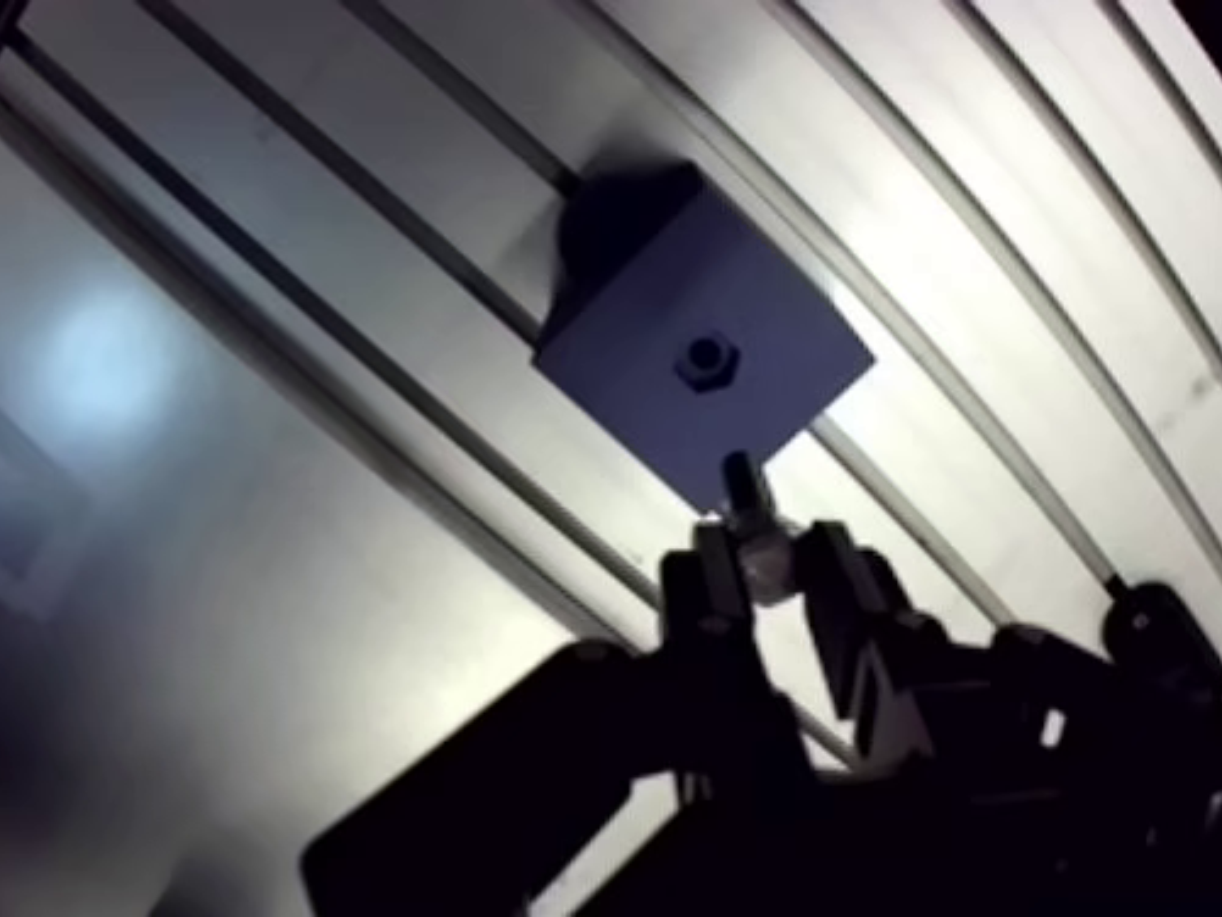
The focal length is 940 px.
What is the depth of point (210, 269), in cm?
33.9
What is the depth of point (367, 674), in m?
0.402
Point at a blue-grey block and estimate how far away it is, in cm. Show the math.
Pixel: (698, 347)
Edges: (591, 416), (765, 238)
Size in the image = sqrt((765 - 591)**2 + (416 - 238)**2) = 249 px
True size ~ 7.4 cm
Distance from the camera = focal length * true size / size in the image = 940 * 7.4 / 249 = 27.9 cm
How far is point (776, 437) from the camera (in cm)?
28.5
